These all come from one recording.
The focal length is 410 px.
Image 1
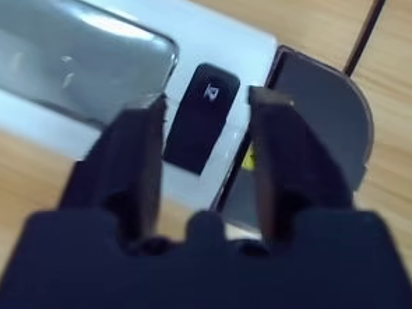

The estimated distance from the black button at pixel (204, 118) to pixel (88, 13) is 6.9 cm.
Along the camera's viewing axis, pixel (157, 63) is 17.6 cm out.
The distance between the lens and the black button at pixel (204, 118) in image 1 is 17.8 cm.
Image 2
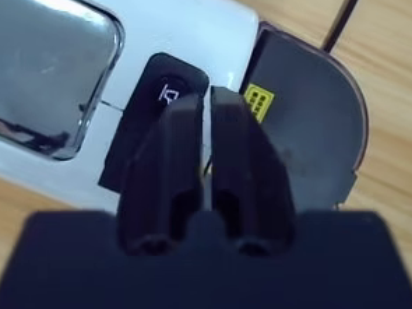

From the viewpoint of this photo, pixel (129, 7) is 12.8 cm away.
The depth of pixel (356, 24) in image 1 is 38.2 cm.
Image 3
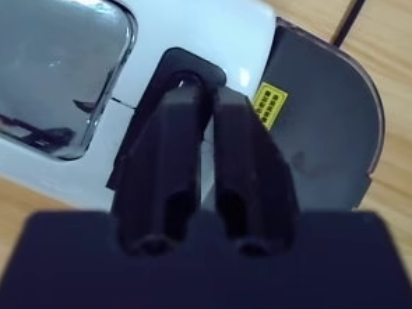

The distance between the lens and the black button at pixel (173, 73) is 11.7 cm.
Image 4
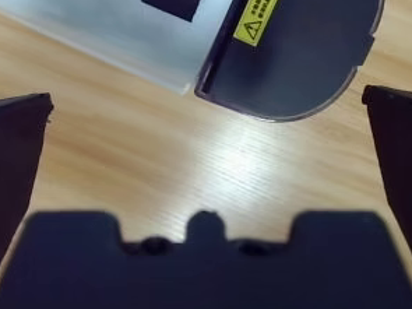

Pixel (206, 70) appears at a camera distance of 19.6 cm.
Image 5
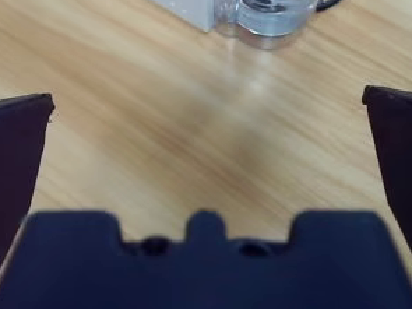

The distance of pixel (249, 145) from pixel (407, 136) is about 22.6 cm.
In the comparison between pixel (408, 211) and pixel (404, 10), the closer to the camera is pixel (408, 211).
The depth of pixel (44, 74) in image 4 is 35.4 cm.
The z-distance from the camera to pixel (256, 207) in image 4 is 39.2 cm.
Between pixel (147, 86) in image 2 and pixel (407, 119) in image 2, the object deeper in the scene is pixel (407, 119) in image 2.
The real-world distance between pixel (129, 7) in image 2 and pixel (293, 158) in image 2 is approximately 10.1 cm.
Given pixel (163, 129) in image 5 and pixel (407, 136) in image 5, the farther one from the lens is pixel (163, 129) in image 5.
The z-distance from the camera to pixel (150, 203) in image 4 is 38.5 cm.
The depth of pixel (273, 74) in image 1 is 22.7 cm.
